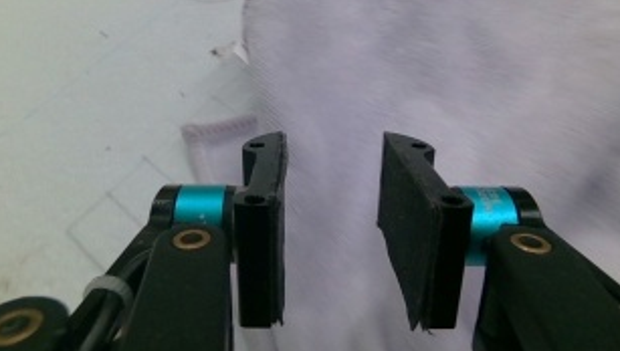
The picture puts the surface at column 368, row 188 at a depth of 16.3 centimeters.
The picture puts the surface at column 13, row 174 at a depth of 16.7 centimeters.
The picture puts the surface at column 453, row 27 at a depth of 19.0 centimeters.
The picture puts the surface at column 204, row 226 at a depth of 7.5 centimeters.
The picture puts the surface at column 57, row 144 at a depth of 17.4 centimeters.
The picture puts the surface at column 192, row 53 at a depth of 19.9 centimeters.
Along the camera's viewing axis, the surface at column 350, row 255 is 14.5 centimeters out.
